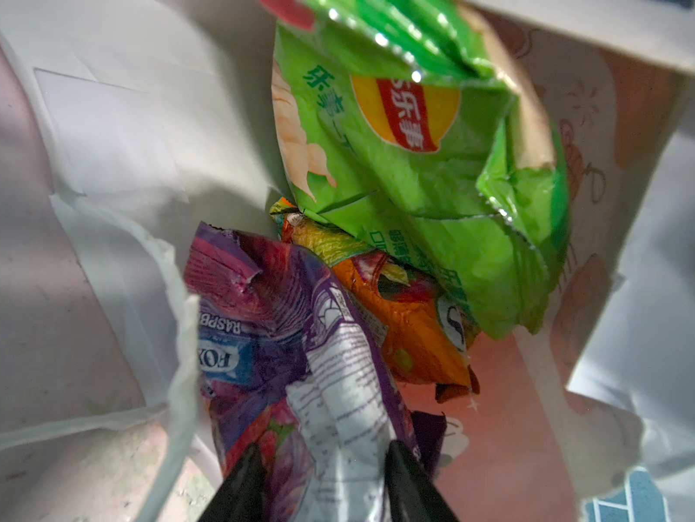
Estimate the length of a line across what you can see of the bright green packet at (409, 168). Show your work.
Physical size ≈ 11.5 cm
Edge pixels: (286, 175), (565, 160)
Size in pixels = √((565 - 286)² + (175 - 160)²) = 279 px
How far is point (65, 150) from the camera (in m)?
0.096
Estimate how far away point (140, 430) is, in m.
0.108
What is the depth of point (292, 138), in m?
0.138
